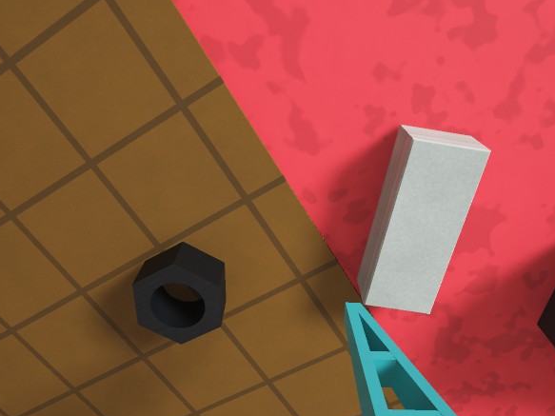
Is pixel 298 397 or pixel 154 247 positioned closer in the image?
pixel 154 247

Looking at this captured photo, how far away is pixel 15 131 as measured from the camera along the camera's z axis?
0.128 m

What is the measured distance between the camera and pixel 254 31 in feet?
0.383

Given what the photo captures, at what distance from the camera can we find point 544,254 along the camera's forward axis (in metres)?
0.143

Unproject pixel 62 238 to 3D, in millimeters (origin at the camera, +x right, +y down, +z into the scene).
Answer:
(-68, 10, 142)

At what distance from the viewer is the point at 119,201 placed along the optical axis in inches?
5.35

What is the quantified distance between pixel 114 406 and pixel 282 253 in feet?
0.307

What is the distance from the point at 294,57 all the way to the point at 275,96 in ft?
0.037

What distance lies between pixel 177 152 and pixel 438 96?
7.4 centimetres

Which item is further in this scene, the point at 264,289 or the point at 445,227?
the point at 264,289

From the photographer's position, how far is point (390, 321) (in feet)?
0.507

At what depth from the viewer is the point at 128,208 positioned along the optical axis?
0.137 m

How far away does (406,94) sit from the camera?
0.123m

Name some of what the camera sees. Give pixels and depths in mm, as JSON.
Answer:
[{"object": "block", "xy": [419, 217], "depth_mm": 122}, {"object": "nut", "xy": [174, 310], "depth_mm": 145}]

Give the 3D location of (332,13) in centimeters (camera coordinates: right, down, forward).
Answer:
(1.4, -4.9, 11.5)

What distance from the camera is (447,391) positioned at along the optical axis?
0.168 metres
